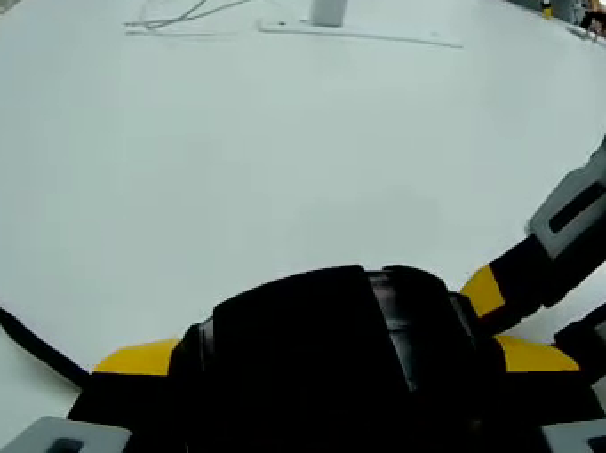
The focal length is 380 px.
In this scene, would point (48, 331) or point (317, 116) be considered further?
point (317, 116)

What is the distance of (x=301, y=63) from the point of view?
0.355m

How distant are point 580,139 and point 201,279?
420 mm

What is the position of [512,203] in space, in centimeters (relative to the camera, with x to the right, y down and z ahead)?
(15.3, -1.3, 24.5)

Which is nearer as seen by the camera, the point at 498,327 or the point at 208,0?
the point at 498,327

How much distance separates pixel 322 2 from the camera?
41.0cm

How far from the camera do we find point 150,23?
39.1 centimetres

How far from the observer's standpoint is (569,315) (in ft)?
0.596

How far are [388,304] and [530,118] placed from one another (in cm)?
38.4

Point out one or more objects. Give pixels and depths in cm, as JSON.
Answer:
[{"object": "tape measure", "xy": [342, 388], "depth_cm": 7.2}]

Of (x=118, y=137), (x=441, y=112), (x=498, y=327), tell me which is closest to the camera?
(x=498, y=327)

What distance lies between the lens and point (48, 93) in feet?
0.894

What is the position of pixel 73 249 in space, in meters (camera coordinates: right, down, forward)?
(-0.124, 0.017, 0.177)

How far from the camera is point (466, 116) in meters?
0.327

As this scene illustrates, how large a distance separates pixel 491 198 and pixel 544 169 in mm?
92

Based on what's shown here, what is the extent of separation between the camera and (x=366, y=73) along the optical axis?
1.181 ft

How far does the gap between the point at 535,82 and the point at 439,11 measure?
31.0 centimetres

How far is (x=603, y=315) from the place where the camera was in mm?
93
